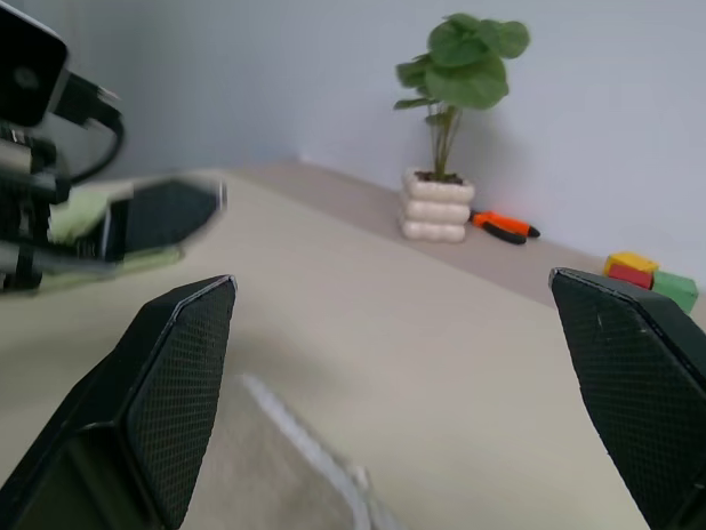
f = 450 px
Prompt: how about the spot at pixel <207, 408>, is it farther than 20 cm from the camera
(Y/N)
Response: N

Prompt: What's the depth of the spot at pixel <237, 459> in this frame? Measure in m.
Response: 0.253

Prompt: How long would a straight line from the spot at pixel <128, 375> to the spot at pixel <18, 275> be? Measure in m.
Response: 0.133

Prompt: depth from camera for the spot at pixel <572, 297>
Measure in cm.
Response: 9.2

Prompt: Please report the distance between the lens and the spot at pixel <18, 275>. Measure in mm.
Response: 160

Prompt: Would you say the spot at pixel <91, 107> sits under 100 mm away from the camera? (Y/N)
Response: N

